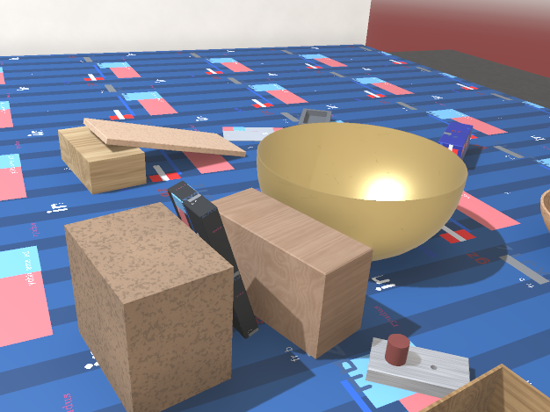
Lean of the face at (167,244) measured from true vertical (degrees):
90
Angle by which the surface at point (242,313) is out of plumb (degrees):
0
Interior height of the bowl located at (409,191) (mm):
73
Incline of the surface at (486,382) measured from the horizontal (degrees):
89
